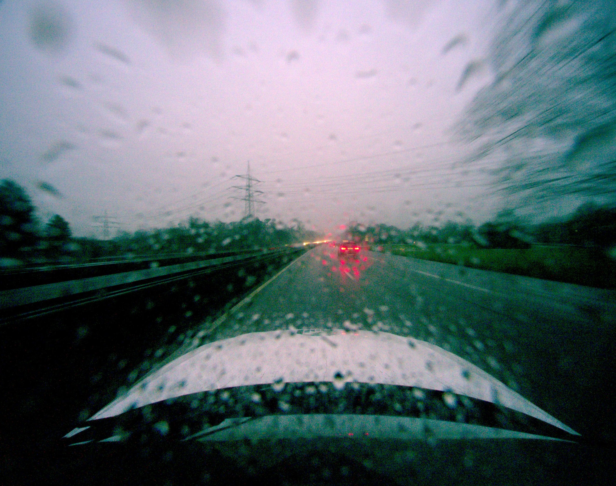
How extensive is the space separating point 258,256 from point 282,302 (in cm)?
926

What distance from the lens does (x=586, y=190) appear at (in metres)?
13.3

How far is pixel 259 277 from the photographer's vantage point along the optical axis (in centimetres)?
1017

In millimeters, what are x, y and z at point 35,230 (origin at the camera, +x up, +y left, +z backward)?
(2724, 68613, -57068)

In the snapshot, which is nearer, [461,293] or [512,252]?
[461,293]

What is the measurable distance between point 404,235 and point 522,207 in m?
13.6

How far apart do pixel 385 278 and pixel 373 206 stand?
4403cm

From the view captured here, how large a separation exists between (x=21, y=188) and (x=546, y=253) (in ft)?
360

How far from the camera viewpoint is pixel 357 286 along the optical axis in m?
8.10

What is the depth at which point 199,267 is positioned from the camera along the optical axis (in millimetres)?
7191

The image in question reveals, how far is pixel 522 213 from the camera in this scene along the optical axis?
16.0m

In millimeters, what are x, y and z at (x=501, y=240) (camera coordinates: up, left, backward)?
(165, -41226, -50132)

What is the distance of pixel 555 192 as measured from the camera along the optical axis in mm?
13531

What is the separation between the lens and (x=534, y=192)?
53.4 ft

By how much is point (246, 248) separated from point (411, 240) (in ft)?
107

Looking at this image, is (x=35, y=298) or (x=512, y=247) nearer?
(x=35, y=298)

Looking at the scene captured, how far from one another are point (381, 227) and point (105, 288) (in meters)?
50.8

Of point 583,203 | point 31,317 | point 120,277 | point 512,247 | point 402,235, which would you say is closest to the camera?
point 31,317

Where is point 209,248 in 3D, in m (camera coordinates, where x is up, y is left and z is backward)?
(-1.47, 23.42, -52.43)

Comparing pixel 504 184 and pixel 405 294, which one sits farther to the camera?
pixel 504 184

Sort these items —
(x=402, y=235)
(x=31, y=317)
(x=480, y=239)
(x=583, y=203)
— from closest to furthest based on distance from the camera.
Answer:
1. (x=31, y=317)
2. (x=583, y=203)
3. (x=402, y=235)
4. (x=480, y=239)

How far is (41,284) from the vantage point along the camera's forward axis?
2.91m

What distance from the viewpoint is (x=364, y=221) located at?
5200 centimetres
